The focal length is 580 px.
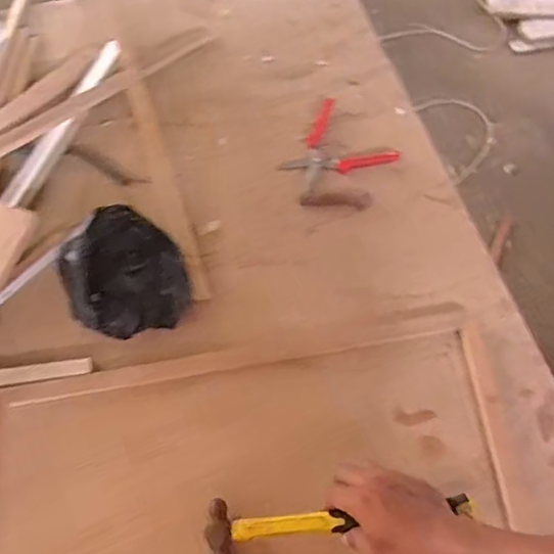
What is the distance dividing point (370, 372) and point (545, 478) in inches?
9.31

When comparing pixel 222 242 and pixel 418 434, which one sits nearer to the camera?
pixel 418 434

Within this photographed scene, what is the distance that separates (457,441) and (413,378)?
0.294 feet

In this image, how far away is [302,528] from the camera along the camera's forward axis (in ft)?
2.06

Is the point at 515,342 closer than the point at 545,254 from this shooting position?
Yes

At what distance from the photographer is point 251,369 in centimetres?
81.4

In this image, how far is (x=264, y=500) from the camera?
0.80 m

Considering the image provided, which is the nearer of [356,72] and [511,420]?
[511,420]

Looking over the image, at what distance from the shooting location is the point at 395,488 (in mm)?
556

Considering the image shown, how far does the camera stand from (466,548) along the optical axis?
19.25 inches

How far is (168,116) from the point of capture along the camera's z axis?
36.46 inches

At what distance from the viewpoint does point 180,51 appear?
3.370 feet

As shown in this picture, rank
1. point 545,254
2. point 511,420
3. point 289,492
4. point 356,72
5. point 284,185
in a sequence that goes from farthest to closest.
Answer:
1. point 545,254
2. point 356,72
3. point 284,185
4. point 289,492
5. point 511,420

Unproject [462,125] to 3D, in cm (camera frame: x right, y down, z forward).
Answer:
(56.2, -46.0, 177.3)

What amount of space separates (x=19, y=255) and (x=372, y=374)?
0.50 m

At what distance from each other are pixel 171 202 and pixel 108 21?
0.40 metres

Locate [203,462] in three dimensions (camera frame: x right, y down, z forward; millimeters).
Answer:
(-101, 256, 809)

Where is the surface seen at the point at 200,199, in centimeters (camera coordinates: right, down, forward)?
(-11.3, -11.4, 86.7)

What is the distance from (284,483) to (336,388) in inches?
5.95

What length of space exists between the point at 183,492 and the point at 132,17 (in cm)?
79.1

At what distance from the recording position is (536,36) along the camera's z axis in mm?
1944

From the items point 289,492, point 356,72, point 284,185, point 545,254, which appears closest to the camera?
point 289,492

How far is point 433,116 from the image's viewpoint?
1862 mm
